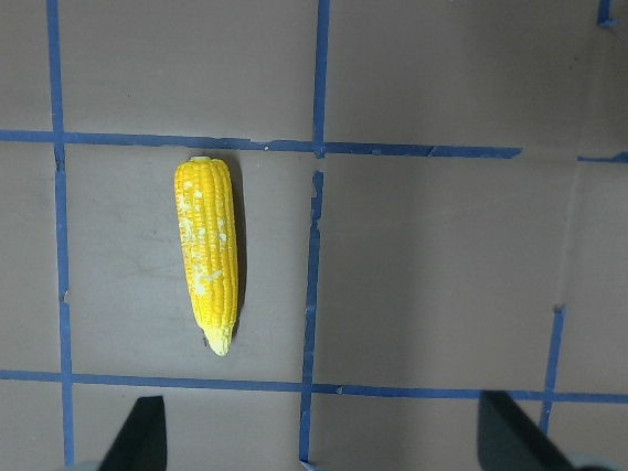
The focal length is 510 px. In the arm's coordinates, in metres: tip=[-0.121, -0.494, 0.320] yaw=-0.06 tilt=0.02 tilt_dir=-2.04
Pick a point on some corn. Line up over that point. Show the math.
Corn: at (210, 255)
Where the gripper would land: (295, 238)
Gap right in the image ≈ -0.074 m
Gap up in the image ≈ -0.004 m
Image right, in the arm's axes = (cos(yaw), sin(yaw)) = (cos(-0.06), sin(-0.06)) = (0.998, -0.060)
Image up, in the arm's axes = (-sin(yaw), cos(yaw)) = (0.060, 0.998)
Move = gap right × image right + gap up × image up = -0.074 × (0.998, -0.060) + (-0.004) × (0.060, 0.998) = (-0.074, 0.000) m
Goal = tip + move = (-0.121, -0.494) + (-0.074, 0.000) = (-0.195, -0.494) m
Length of the move = √((-0.074)² + 0.000²) = 0.074 m
Lined up already (within 0.02 m)? 0.074 ≥ 0.02, so no
